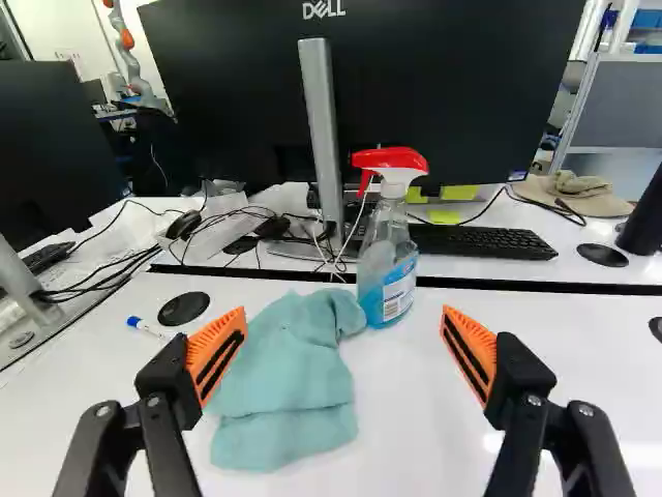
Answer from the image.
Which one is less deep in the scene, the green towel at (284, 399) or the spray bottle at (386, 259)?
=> The green towel.
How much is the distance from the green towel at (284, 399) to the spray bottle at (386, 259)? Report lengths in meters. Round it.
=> 0.21m.
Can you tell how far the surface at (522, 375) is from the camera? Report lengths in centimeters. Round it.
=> 11cm.
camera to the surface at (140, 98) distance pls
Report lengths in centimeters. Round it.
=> 326cm.
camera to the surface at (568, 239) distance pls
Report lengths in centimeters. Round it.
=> 57cm.
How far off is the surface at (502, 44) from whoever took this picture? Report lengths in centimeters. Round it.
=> 39cm.
